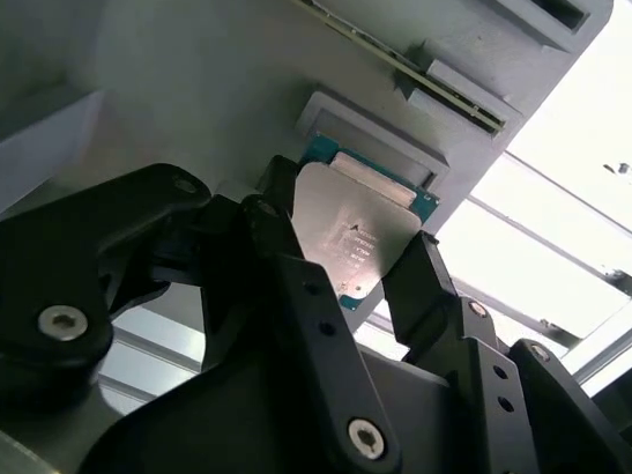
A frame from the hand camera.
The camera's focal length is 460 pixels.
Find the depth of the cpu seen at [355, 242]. 145 millimeters
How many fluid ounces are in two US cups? 16 fluid ounces
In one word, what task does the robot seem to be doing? Assembly
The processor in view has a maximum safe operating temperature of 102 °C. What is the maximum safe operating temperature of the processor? The processor's maximum safe operating temperature is 102 °C.
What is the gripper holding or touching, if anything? The gripper is holding a computer processor with a silver metal lid.
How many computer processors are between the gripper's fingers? There is one processor between the gripper's fingers.
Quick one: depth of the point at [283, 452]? 64 millimeters
